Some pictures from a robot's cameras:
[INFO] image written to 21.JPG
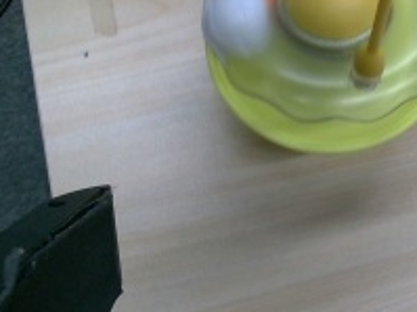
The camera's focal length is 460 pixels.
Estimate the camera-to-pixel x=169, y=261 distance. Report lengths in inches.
7.1 inches
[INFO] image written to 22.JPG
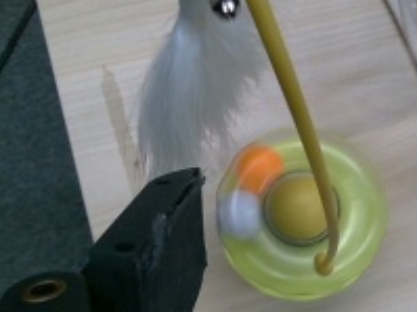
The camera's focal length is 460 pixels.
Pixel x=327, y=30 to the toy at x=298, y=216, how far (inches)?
6.0 inches
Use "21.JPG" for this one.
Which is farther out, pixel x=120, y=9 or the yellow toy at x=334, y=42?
pixel x=120, y=9
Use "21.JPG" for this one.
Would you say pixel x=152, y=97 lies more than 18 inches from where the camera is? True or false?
false
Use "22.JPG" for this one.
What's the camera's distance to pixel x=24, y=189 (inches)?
37.6 inches
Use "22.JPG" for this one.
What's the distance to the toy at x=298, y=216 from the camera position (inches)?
8.3 inches
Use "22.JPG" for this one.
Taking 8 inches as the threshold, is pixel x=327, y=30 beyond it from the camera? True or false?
true
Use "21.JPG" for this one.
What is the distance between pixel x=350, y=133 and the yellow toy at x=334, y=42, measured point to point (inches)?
1.2 inches
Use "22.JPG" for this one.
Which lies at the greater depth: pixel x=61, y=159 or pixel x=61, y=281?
pixel x=61, y=159
